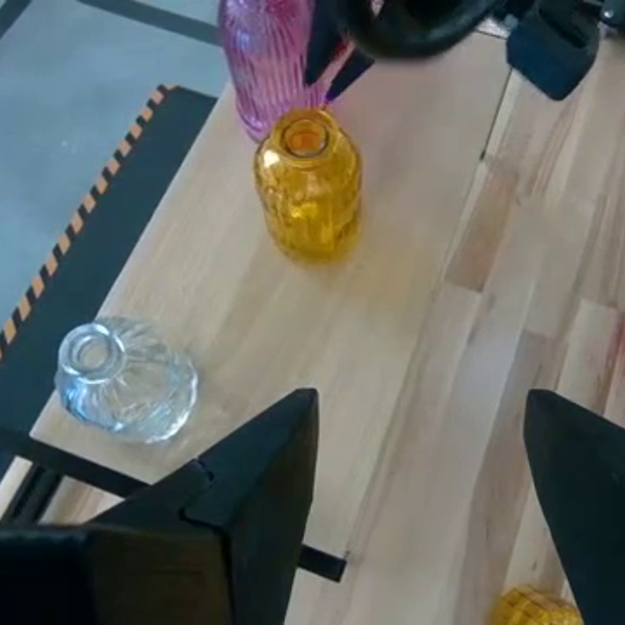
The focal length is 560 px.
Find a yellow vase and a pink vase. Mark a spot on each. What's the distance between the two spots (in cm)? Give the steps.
Yellow vase: pixel (308, 167), depth ≈ 28.6 cm
Pink vase: pixel (268, 61), depth ≈ 32.9 cm
Difference in the image plane ≈ 8.0 cm
Depth difference = 32.9 − 28.6 = 4.3 cm
Distance = √(difference in the image plane² + depth difference²) = √(8.0² + 4.3²) = 9.1 cm
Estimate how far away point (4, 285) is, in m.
1.401
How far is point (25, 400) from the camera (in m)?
1.287
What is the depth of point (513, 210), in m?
0.559
